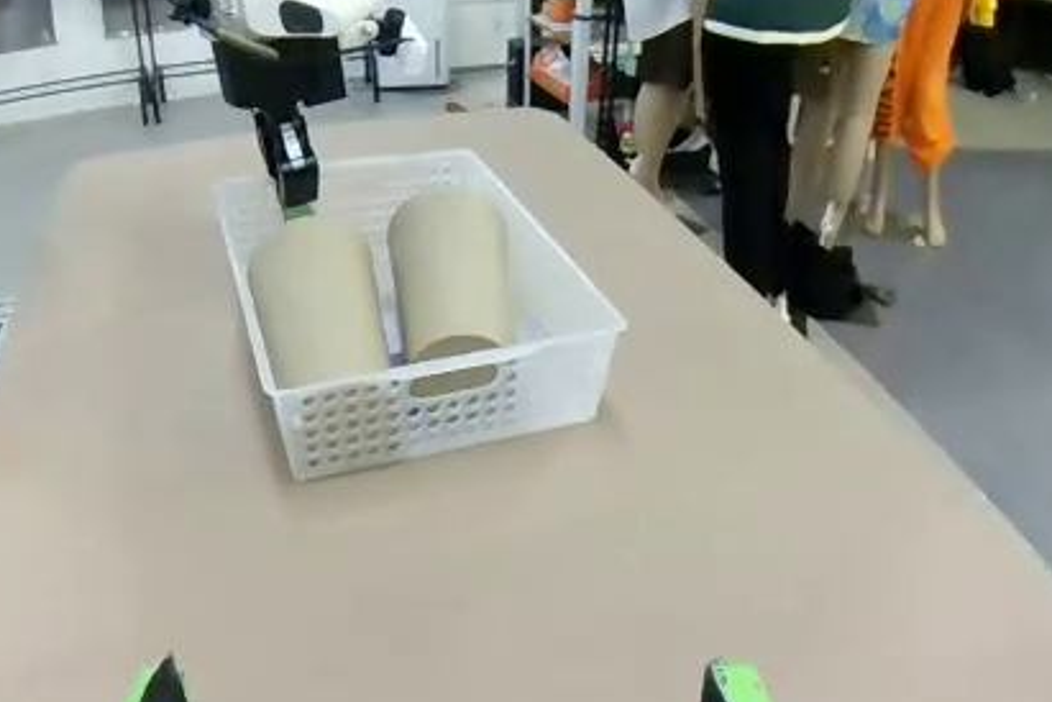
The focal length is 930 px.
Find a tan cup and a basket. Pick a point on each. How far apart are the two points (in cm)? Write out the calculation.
Tan cup: pixel (313, 285), depth ≈ 55.7 cm
Basket: pixel (541, 383), depth ≈ 53.5 cm
Offset in the image plane ≈ 14.7 cm
Depth offset = 55.7 - 53.5 = 2.2 cm
Straight-line distance = √(offset in the image plane² + depth offset²) = √(14.7² + 2.2²) = 14.9 cm
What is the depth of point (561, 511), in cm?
51.0
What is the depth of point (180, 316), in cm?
69.8
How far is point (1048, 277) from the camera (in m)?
2.54
